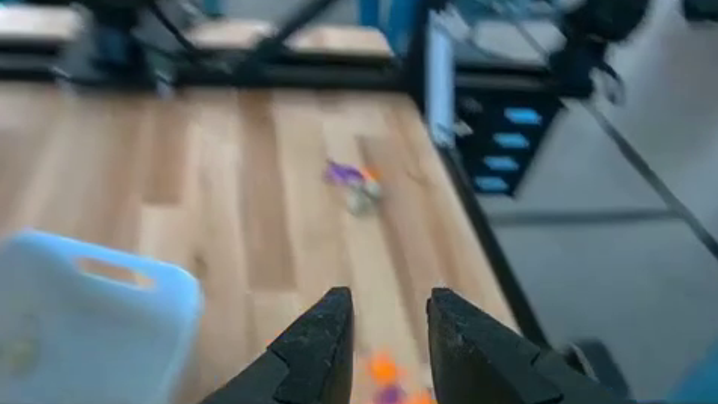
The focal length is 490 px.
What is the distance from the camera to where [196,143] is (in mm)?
526

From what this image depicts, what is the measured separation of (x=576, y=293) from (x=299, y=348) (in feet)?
5.314

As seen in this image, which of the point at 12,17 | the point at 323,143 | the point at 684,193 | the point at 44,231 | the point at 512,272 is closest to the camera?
the point at 44,231

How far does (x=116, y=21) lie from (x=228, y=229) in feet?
0.896

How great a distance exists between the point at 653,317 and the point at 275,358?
1733 millimetres

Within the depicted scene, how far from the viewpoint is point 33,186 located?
44.6cm

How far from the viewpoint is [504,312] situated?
0.427 m

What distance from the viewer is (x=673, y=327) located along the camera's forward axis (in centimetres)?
148.3

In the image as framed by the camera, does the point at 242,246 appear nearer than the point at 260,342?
No

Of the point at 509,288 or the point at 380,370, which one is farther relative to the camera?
the point at 509,288

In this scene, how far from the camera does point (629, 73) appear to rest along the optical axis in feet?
9.120

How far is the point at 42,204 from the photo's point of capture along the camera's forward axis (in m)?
0.431

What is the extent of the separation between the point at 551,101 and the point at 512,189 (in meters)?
0.159

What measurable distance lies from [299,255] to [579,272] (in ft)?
4.593

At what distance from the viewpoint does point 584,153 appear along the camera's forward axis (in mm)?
2111

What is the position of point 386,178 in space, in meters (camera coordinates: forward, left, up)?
(0.535, -0.030, 0.025)

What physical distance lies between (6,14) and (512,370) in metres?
0.787

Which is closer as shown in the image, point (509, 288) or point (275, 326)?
point (275, 326)

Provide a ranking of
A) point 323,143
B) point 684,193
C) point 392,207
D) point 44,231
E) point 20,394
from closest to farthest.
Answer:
point 20,394
point 44,231
point 392,207
point 323,143
point 684,193

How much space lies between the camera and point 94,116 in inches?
20.95

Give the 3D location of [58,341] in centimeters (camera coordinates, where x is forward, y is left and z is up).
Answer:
(34.0, 21.7, -10.0)

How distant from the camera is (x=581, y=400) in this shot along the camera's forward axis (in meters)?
0.060

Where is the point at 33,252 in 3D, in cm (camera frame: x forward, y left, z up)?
(31.0, 21.1, -3.3)
